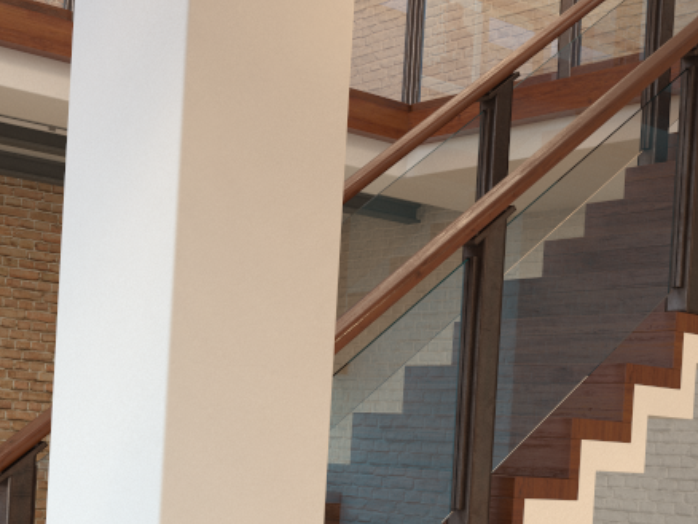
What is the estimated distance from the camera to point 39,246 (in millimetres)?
10262

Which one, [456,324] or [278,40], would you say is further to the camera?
[456,324]

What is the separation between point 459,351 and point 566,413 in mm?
754

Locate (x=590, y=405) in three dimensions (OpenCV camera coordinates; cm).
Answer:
(79, 47, 460)

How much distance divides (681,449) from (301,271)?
6.17m

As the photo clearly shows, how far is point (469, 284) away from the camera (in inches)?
162

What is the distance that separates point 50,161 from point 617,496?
4395 millimetres

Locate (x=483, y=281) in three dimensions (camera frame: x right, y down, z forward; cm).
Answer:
(39, 6, 410)

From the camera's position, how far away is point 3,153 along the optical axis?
367 inches

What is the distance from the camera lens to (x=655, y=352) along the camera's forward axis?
4.75 m

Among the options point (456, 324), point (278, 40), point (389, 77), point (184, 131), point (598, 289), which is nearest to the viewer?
point (184, 131)

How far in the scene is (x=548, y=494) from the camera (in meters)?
4.24

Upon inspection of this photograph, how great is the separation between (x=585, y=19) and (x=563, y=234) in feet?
12.3

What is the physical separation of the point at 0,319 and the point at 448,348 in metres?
6.58

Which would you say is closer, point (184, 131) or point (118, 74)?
point (184, 131)

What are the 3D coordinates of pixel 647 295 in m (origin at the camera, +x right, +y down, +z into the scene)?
(0.97, 0.12, 4.70)

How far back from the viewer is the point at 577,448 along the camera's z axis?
4343 mm

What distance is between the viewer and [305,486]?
3.00 meters

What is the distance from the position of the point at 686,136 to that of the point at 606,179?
45 cm

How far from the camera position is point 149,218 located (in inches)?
114

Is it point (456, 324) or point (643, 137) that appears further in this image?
point (643, 137)

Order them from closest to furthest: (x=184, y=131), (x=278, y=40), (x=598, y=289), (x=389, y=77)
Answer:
(x=184, y=131) → (x=278, y=40) → (x=598, y=289) → (x=389, y=77)

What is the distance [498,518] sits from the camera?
4164 mm
